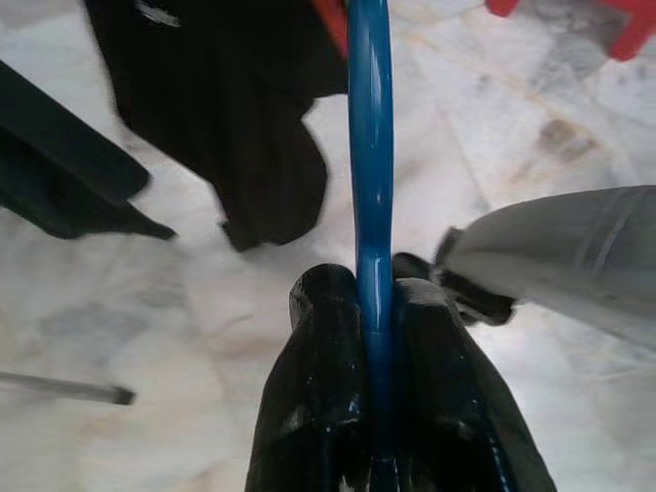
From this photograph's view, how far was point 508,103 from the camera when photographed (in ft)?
2.970

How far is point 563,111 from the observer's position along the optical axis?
90.5 cm

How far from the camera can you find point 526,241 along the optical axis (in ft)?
0.962

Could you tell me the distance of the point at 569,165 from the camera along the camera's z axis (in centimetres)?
87.3

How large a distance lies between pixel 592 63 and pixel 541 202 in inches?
34.19

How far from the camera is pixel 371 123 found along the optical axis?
82 mm

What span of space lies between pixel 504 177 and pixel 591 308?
0.665 m

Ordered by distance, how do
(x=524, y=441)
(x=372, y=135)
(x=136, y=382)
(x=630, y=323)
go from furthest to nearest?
(x=136, y=382) → (x=630, y=323) → (x=372, y=135) → (x=524, y=441)

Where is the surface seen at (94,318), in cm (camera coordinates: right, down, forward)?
(-47.1, 14.2, 81.3)

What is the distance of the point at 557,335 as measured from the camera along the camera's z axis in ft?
2.635

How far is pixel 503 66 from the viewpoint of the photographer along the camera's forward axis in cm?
92.9

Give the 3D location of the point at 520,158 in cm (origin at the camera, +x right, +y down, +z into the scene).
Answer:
(40.0, -18.8, 87.3)

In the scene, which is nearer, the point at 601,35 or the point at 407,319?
the point at 407,319

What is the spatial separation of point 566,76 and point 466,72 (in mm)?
229

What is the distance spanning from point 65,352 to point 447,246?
30.53 inches

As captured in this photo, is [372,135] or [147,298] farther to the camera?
[147,298]

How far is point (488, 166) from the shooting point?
0.867 metres

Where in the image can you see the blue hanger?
(371, 154)
